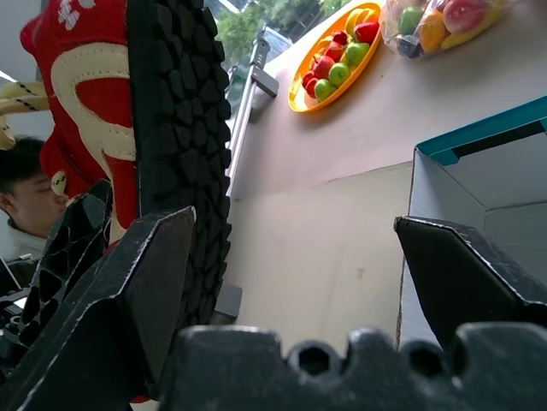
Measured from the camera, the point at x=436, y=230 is 3 inches away.
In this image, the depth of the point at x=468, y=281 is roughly 3 inches.
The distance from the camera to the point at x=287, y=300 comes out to 15 inches.
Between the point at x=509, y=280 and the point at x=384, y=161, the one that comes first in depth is the point at x=509, y=280.
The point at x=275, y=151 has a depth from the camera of 23 inches.
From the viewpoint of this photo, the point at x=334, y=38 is 22 inches away.
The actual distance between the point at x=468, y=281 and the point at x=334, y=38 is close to 22 inches.
